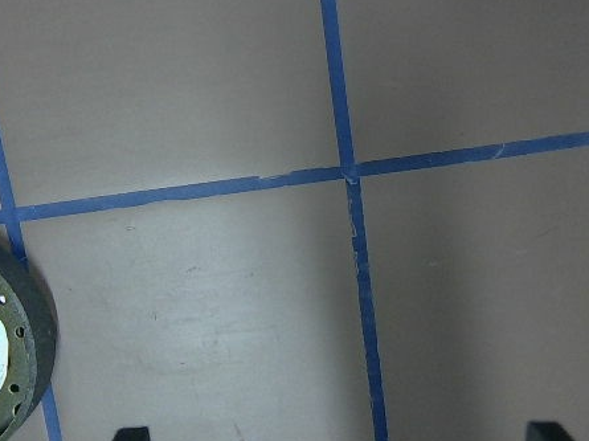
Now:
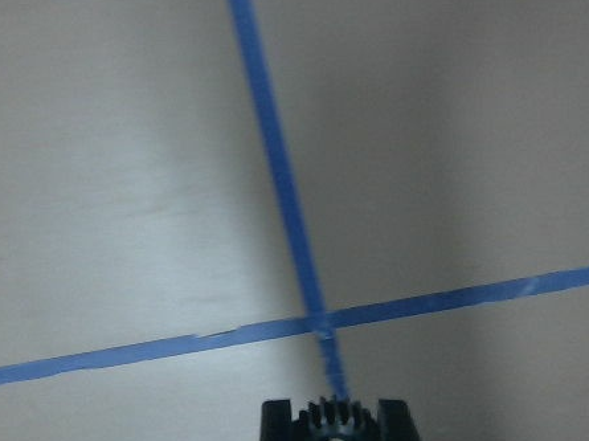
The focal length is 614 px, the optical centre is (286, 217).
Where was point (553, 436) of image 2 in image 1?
[515, 272]
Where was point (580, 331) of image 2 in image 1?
[534, 188]
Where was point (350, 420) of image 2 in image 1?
on the gripper
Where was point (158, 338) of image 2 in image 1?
[230, 177]
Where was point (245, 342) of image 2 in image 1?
[294, 184]
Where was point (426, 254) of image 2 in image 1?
[428, 122]
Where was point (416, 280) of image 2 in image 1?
[420, 141]
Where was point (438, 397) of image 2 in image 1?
[432, 236]
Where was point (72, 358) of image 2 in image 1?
[163, 190]
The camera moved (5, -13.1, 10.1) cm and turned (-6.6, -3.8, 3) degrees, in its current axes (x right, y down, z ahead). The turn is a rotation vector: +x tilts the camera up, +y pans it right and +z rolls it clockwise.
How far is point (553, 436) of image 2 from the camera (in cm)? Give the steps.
Same point in image 1: (515, 272)
Lens distortion: small
With the camera's turn undone = (515, 272) rotated by (6.6, 3.8, -3) degrees = (563, 188)
Disparity in y = 188 - 436 = -248 px
Pixels from centre = 188 - 217 = -29 px
Depth = (focal length * move down - pixels from centre * move ahead) / disparity = (614 * (-13.1) - (-29) * 10.1) / (-248) = (-8043.4 - (-292.9)) / (-248) = -7750.5 / (-248) = 31.3 cm
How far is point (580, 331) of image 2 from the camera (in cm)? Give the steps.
Same point in image 1: (534, 188)
Lens distortion: small
With the camera's turn undone = (534, 188) rotated by (6.6, 3.8, -3) degrees = (583, 100)
Disparity in y = 100 - 331 = -231 px
Pixels from centre = 100 - 217 = -117 px
Depth = (focal length * move down - pixels from centre * move ahead) / disparity = (614 * (-13.1) - (-117) * 10.1) / (-231) = (-8043.4 - (-1181.7)) / (-231) = -6861.7 / (-231) = 29.7 cm
